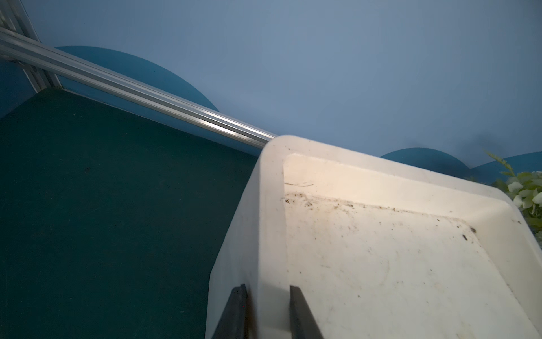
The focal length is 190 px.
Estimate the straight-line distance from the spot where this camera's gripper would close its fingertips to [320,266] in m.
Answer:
0.053

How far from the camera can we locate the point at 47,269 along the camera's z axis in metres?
0.247

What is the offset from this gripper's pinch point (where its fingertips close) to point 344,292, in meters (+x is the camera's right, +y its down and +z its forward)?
(0.053, 0.020, 0.035)

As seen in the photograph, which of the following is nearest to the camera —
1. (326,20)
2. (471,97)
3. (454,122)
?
(326,20)

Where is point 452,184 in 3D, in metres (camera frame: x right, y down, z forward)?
(0.162, 0.001, 0.166)

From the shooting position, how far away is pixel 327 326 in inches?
4.60

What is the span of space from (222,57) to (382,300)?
402mm

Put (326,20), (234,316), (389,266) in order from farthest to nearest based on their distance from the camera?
(326,20), (389,266), (234,316)

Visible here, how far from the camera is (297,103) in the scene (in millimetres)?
406

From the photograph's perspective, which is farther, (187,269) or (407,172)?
(187,269)

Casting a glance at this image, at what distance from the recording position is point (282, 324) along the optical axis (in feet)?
0.255

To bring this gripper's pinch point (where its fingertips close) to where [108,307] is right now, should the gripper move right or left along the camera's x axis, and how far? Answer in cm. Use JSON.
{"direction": "left", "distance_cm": 21.1}

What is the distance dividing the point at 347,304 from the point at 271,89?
36.7cm

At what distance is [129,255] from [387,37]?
0.505m

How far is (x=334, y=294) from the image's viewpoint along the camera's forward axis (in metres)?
0.127

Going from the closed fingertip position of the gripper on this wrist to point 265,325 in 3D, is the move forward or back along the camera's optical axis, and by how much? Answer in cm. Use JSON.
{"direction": "back", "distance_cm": 2.0}

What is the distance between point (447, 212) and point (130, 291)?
39.8 centimetres

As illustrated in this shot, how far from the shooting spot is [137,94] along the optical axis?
36.9 cm

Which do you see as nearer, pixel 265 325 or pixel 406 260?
pixel 265 325

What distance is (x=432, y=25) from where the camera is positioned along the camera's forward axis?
0.279 metres

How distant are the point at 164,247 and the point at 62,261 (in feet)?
0.402

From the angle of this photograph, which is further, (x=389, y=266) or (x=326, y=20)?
(x=326, y=20)

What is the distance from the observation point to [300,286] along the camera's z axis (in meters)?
0.122

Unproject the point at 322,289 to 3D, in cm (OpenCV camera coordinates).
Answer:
(3.6, 6.7, 12.6)

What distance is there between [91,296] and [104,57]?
39.8 cm

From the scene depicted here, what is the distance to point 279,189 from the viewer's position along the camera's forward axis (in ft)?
0.359

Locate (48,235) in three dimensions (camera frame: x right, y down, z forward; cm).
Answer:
(-30.8, 6.9, 26.6)
